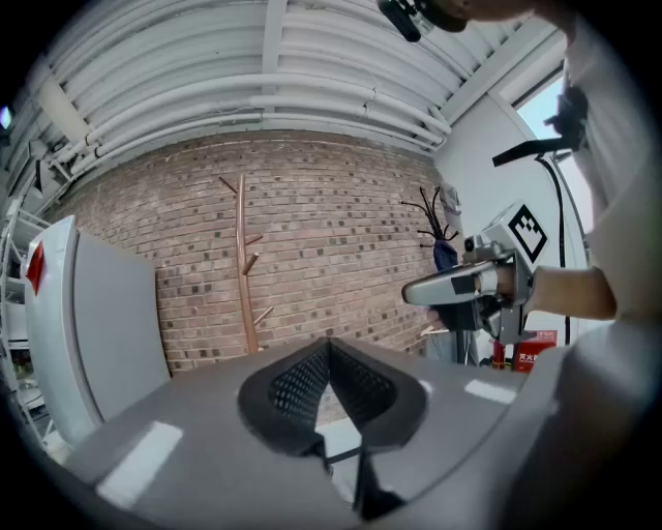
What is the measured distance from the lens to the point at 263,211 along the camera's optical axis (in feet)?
2.844

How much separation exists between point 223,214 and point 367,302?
3.366 feet

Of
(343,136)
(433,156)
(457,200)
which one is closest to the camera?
(457,200)

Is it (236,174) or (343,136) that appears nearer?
(236,174)

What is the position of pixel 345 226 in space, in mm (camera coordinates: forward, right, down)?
(1000, 105, -249)

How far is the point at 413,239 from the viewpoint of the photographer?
1155 millimetres

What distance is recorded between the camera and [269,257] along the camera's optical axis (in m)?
0.831

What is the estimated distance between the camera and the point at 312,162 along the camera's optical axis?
1.037 metres

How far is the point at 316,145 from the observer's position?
1.083 metres

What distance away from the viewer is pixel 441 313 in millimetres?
163

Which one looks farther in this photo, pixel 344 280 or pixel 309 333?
pixel 344 280

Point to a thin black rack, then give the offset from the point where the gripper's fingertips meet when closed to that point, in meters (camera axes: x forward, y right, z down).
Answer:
(427, 213), offset (0.796, 0.640, -0.387)

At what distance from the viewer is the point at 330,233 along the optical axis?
3.144 feet

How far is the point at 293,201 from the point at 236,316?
75.1cm

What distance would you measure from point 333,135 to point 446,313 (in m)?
1.591

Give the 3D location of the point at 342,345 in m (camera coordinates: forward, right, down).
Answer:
(0.096, 0.009, 0.054)

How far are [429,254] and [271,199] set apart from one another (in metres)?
1.281

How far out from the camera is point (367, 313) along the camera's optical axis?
92.7 centimetres
